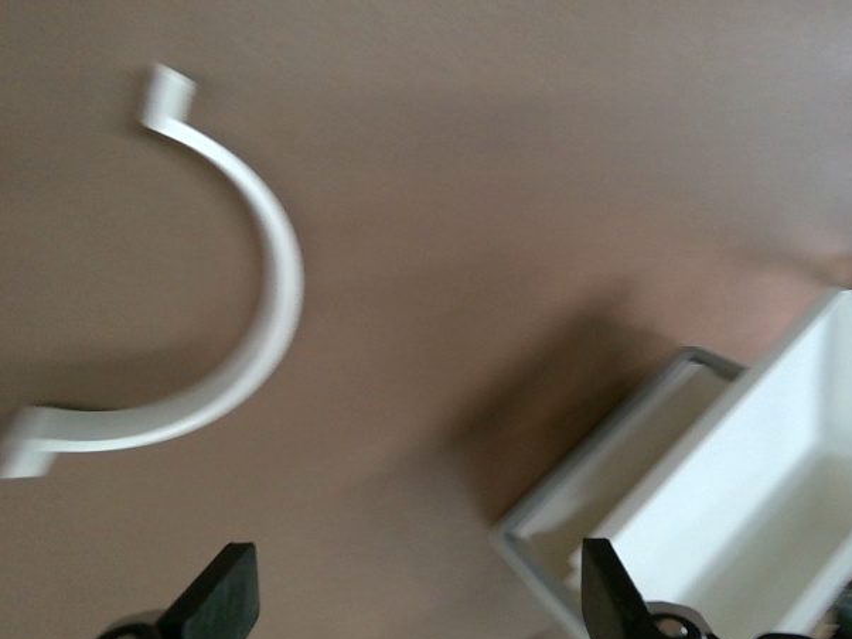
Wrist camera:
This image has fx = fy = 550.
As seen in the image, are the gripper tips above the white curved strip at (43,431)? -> No
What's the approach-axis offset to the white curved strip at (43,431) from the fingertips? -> 8.8 cm
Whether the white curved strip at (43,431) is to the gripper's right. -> No
